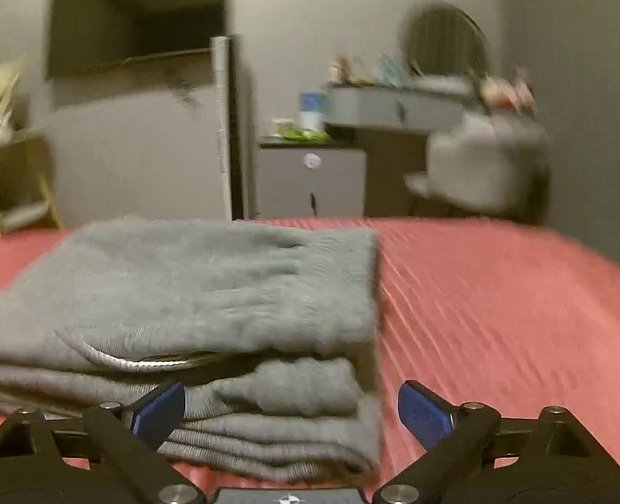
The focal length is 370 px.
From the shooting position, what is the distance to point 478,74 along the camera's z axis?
5.302 feet

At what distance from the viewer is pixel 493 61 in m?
1.592

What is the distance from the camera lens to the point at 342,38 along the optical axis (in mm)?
1538

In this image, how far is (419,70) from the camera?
1.587 m

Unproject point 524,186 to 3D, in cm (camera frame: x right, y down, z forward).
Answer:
(81.3, -26.9, 125.4)

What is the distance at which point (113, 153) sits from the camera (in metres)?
1.702

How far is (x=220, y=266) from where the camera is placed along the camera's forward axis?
0.286 metres

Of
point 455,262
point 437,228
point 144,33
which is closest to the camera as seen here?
point 455,262

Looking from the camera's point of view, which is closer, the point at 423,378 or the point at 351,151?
the point at 423,378

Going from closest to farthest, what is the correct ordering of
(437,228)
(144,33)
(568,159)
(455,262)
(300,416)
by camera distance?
1. (300,416)
2. (455,262)
3. (437,228)
4. (568,159)
5. (144,33)

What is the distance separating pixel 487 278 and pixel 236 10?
1.650 metres

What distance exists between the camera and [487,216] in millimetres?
1359

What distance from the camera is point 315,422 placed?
0.169 metres

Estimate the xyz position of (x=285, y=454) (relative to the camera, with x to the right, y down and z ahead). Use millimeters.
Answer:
(-11, 97, 162)

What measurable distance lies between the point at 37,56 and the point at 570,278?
2317 mm

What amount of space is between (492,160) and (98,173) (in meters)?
1.807

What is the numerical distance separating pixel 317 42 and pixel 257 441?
173.6 cm

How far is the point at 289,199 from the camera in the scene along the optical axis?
1415 millimetres

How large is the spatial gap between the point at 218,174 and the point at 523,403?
178.6 centimetres

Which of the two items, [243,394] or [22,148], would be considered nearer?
[243,394]

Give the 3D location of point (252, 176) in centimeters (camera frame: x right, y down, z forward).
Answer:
(-25.5, -34.2, 166.6)

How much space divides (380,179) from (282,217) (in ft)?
1.388
